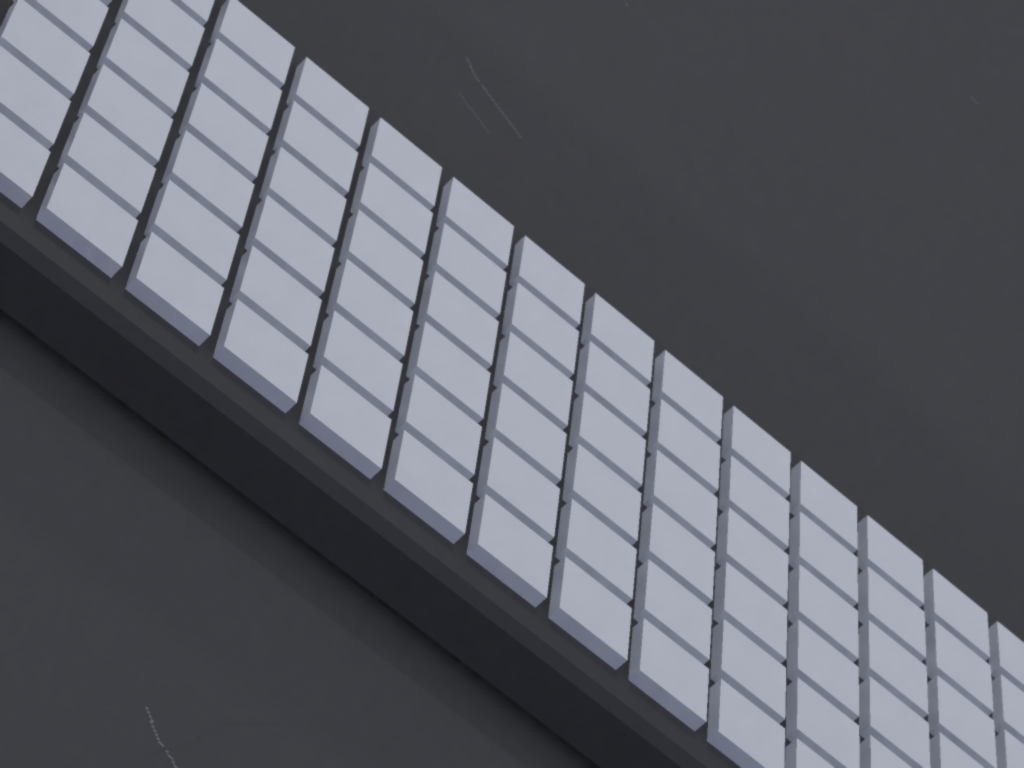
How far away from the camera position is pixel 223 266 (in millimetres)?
623

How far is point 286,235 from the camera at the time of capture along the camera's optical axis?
646 mm

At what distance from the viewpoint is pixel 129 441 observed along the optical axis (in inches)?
23.60

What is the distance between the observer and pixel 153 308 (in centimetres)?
60.2

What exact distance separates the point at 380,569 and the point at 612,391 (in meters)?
0.10

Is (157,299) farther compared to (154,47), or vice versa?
(154,47)

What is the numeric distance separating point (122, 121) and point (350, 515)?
0.08 meters

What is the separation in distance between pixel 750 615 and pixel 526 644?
70 millimetres

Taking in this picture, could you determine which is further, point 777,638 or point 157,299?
point 777,638

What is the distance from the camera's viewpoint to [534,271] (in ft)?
2.33

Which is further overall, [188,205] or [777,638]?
[777,638]

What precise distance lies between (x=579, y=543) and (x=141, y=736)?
0.12 meters

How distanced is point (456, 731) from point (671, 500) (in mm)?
91

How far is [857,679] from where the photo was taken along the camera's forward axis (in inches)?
27.21

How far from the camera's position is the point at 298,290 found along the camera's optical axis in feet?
2.09

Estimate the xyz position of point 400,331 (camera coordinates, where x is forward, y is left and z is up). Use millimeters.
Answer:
(653, 20, 10)

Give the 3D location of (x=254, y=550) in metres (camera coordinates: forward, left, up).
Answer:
(0.604, 0.043, -0.028)

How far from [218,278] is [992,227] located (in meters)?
0.39

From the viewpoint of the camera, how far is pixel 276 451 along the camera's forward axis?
1.982 ft

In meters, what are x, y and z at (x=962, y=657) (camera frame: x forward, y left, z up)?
(0.731, -0.092, -0.056)

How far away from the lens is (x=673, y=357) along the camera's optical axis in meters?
0.73
